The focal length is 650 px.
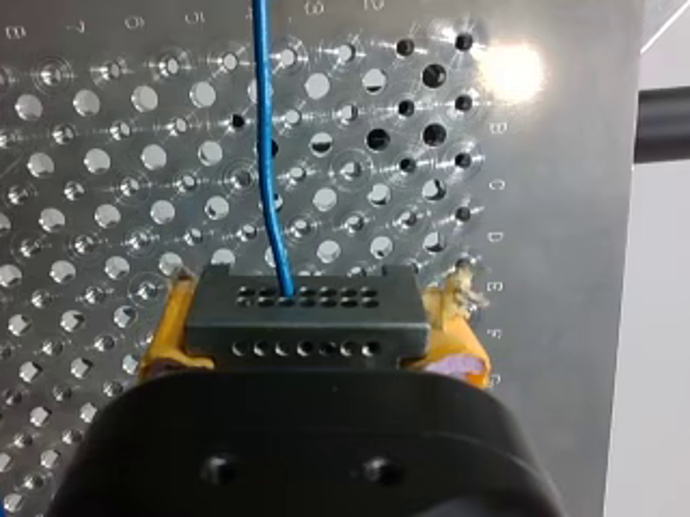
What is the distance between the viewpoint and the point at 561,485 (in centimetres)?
28.7

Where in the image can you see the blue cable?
(266, 138)

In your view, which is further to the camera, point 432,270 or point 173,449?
point 432,270

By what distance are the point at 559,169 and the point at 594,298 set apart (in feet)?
0.179

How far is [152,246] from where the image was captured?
241 mm

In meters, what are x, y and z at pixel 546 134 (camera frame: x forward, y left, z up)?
(0.240, -0.072, 0.044)

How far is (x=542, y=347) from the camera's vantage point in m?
0.266

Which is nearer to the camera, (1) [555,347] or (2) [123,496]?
(2) [123,496]

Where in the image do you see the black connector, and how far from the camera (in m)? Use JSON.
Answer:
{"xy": [302, 309], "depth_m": 0.123}

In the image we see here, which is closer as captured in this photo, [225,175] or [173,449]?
[173,449]

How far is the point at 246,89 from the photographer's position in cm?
22.7

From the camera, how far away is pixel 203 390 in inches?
3.37

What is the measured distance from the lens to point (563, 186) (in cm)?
24.6

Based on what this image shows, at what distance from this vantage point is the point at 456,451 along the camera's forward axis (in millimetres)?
78

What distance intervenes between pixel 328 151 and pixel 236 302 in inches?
4.80

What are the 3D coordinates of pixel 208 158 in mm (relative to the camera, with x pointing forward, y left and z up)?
(234, 50, 36)

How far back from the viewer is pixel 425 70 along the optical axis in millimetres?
230

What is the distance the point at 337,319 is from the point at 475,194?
139mm

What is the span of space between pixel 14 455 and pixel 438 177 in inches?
8.15
